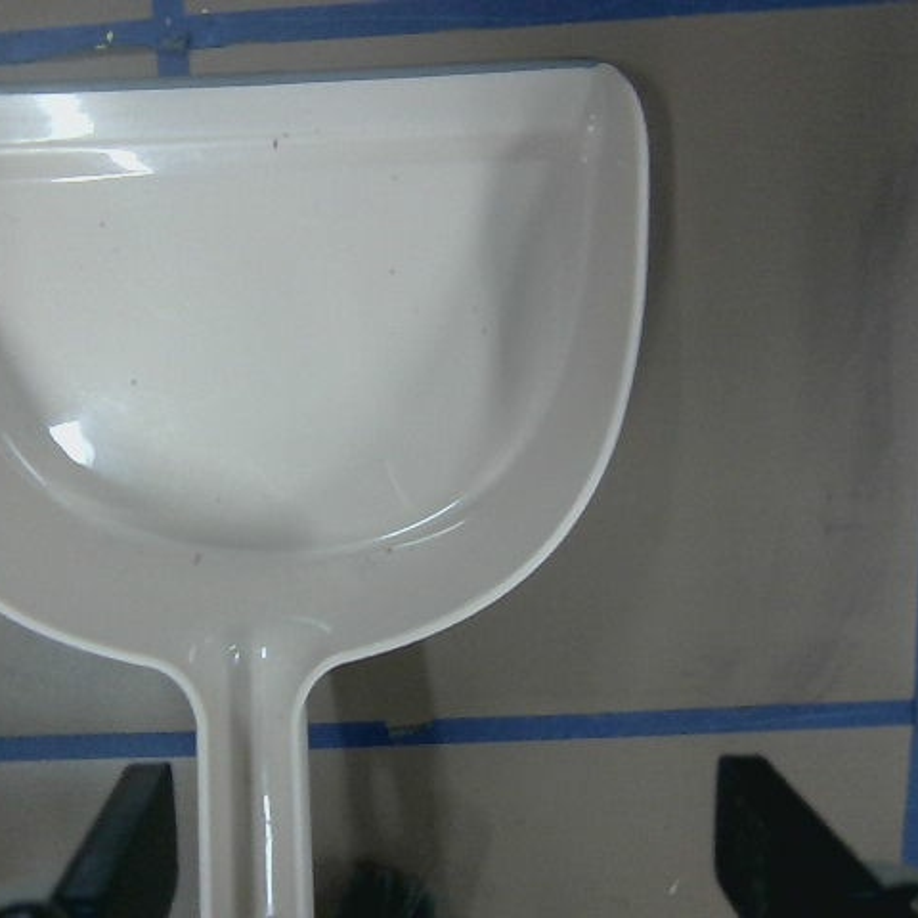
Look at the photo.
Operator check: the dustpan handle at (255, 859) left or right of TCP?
left
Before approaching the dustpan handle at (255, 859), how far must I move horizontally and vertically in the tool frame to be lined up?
47 mm to the left, 62 mm down
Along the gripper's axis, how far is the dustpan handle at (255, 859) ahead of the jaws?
around 80 mm
